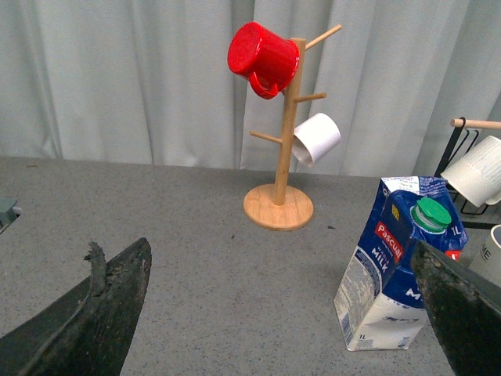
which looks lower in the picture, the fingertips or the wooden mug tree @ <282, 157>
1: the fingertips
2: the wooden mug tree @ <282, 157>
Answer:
1
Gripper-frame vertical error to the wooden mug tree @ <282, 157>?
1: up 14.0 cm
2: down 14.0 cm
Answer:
2
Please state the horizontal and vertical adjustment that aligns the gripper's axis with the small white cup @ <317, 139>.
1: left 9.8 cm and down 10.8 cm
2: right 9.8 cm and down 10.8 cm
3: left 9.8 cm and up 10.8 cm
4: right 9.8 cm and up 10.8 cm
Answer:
2
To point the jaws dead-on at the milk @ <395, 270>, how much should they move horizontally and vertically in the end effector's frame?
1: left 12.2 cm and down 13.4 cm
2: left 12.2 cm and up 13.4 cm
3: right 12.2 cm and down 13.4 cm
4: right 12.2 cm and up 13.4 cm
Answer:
3
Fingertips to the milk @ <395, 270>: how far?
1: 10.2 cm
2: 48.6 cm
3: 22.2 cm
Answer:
3
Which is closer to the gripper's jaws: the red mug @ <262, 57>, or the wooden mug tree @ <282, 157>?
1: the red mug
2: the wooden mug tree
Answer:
1
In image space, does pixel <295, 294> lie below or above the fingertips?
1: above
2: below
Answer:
2
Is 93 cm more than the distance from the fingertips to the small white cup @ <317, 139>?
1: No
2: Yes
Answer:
2
